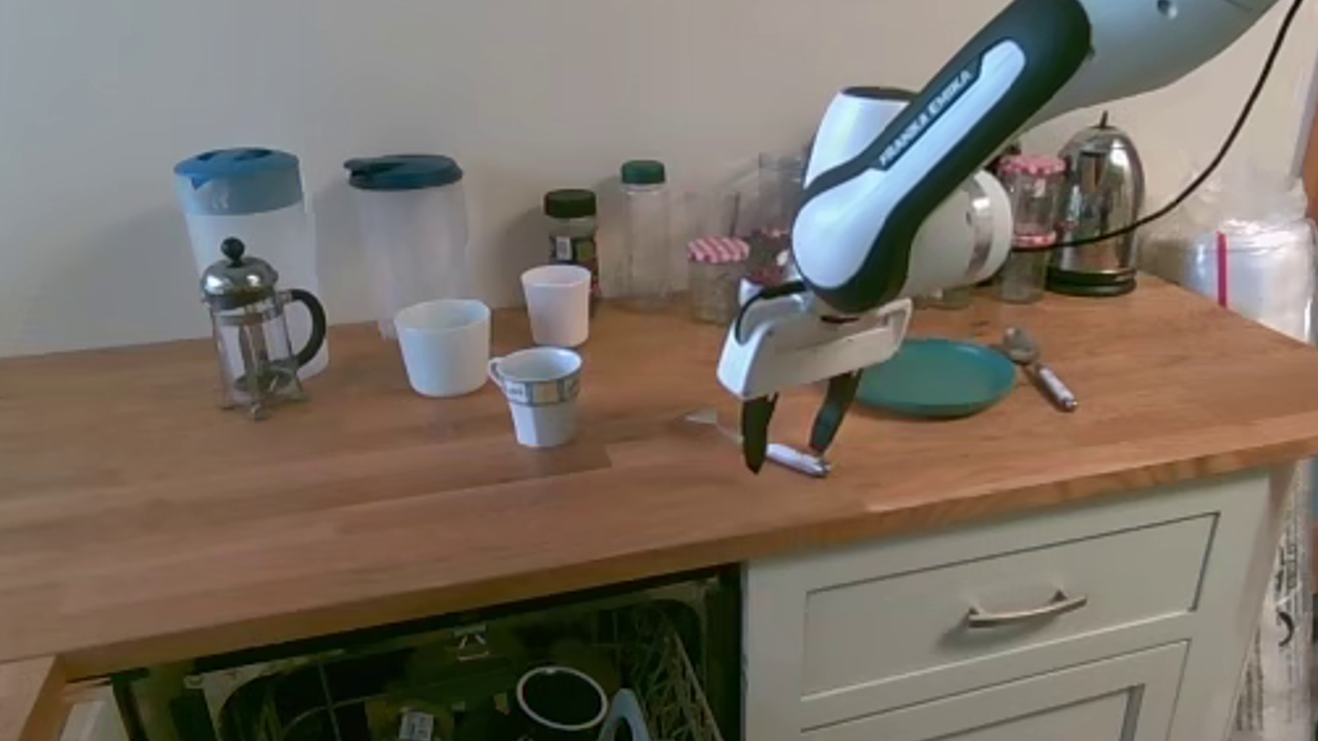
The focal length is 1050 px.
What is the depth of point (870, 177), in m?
0.68
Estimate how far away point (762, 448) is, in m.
0.93
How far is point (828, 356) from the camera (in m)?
0.91
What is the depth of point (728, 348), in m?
0.86
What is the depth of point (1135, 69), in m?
0.60
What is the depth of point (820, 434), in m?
1.00
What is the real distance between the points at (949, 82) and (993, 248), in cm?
16.3
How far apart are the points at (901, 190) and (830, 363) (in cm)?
27.0
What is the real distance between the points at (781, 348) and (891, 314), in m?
0.13
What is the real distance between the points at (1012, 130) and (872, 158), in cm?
9.2
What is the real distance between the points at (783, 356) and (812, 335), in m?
0.04
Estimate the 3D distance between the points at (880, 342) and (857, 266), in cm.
26.3
